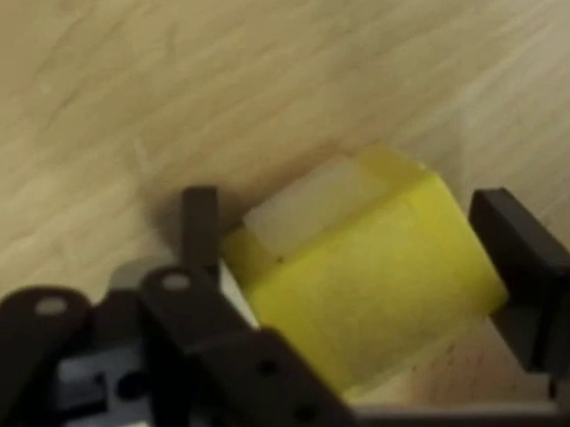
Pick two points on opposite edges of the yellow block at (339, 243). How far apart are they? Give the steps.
True size ~ 4.2 cm
Endpoints: (301, 178), (409, 360)
Apparent size = sqrt((409 - 301)**2 + (360 - 178)**2) = 212 px
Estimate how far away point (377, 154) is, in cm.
14.9
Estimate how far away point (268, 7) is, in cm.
14.5
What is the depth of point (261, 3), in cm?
14.5
